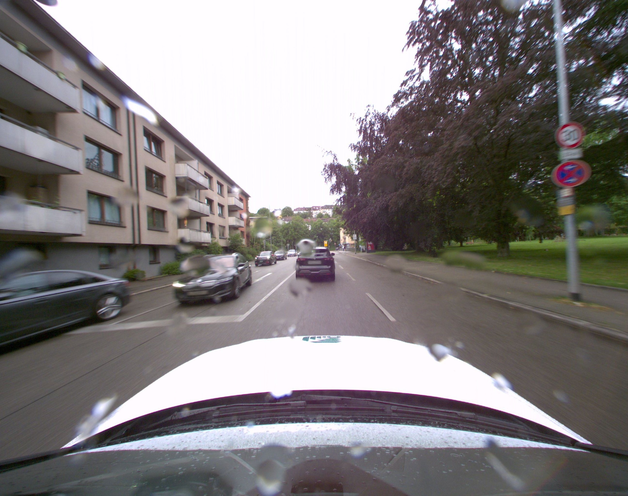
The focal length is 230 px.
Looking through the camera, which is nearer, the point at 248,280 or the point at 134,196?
the point at 248,280

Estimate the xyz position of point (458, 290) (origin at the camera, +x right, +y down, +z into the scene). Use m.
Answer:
(4.87, 1.49, 8.17)

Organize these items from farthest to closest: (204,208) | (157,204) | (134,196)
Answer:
(204,208)
(157,204)
(134,196)

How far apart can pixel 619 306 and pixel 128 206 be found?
20762mm

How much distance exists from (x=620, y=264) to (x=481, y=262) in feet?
16.0

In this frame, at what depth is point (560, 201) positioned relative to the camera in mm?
11439

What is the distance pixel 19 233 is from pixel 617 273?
68.9 feet

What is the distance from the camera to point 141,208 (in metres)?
15.8

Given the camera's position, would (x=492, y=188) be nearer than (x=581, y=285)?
No

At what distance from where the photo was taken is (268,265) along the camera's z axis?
76.8ft

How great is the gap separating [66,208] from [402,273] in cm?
1578

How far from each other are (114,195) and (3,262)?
19.4 ft

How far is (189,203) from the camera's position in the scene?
2020 centimetres

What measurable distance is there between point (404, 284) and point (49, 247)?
15428 mm

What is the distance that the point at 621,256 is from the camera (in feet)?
40.2

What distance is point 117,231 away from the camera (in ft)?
44.8

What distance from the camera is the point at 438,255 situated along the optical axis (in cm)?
2191

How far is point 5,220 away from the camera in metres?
7.88

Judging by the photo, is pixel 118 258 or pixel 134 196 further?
pixel 134 196

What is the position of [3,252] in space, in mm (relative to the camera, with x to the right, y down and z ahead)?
(-11852, 211, 8856)

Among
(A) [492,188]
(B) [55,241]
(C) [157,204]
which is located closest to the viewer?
(B) [55,241]

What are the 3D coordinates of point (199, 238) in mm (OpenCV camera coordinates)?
(-11020, -714, 21807)

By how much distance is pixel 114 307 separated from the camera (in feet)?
20.4
